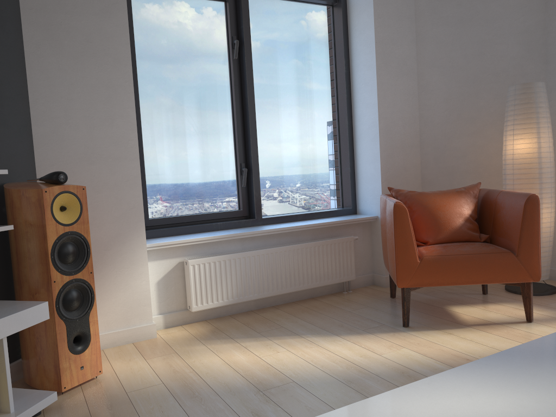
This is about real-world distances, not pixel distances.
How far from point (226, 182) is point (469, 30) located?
2.36 metres

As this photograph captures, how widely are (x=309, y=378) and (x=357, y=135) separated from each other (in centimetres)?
241

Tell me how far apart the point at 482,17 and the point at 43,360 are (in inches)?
157

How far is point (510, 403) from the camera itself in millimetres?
1122

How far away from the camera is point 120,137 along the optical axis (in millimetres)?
2966

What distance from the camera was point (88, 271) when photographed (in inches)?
96.4

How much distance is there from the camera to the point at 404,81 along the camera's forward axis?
13.3ft

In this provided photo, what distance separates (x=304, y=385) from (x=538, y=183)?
92.0 inches

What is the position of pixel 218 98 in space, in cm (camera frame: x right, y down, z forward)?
(-47, -86, 376)

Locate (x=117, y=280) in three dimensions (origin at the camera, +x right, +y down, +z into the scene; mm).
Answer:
(-996, 450, 2990)

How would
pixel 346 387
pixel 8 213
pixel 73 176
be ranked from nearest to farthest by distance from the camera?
pixel 346 387 → pixel 8 213 → pixel 73 176

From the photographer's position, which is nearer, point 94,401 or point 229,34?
point 94,401

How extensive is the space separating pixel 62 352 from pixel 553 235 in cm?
335

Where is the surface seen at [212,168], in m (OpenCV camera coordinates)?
(-0.51, -0.31, 3.76)

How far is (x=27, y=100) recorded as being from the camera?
8.89ft

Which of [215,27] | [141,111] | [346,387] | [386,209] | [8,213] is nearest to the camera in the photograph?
[346,387]

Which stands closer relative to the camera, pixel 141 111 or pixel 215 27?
pixel 141 111

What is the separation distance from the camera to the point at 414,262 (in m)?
2.95

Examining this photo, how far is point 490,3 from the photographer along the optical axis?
392cm

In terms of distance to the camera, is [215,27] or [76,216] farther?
[215,27]

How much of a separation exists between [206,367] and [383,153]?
2.28 metres

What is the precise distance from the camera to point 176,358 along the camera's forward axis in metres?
2.73

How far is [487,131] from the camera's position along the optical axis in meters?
4.01
